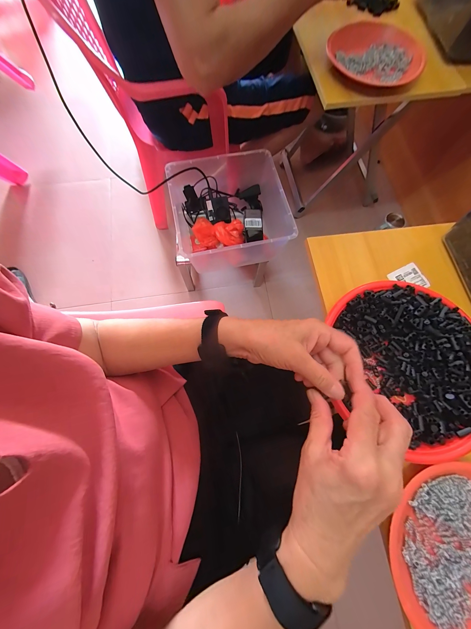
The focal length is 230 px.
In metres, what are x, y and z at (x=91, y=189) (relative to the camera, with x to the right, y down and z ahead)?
(-0.625, -0.542, 1.011)

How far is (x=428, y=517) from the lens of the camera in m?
0.288

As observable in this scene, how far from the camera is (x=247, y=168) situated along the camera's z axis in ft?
2.364

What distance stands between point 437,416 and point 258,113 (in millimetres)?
819

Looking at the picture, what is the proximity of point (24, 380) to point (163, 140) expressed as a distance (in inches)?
30.41

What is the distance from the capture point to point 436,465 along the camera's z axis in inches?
11.39

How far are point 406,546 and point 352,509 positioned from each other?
0.210 metres

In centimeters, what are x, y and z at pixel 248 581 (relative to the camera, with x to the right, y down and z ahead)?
(1.2, 23.4, 20.4)

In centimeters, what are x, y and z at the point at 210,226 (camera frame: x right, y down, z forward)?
(-7.2, -25.2, 66.3)

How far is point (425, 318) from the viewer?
0.331 meters

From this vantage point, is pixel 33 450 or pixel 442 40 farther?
pixel 442 40

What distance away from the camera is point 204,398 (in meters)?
0.408

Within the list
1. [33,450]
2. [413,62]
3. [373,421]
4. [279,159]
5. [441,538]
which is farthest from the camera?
[279,159]

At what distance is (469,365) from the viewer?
31.2 centimetres

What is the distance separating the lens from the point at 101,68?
45.5cm

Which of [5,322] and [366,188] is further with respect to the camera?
[366,188]

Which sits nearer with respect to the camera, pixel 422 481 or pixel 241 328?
pixel 241 328

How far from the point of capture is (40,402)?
0.194m

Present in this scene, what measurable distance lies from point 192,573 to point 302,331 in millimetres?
308

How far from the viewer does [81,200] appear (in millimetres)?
1068

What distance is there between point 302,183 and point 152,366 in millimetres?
1229

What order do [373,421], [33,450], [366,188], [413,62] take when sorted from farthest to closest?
1. [366,188]
2. [413,62]
3. [373,421]
4. [33,450]

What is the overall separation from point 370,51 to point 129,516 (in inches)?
35.98
